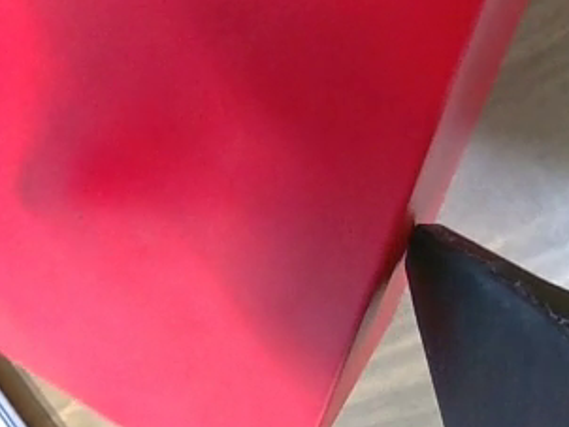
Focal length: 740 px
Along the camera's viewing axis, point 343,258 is 0.131 metres out.
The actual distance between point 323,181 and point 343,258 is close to 0.015 metres.
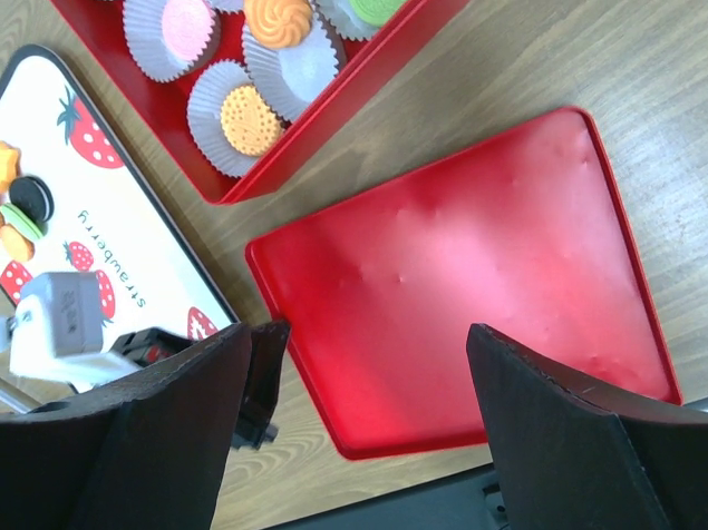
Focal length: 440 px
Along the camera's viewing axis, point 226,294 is 0.408 metres out.
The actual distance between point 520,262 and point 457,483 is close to 0.212 metres.
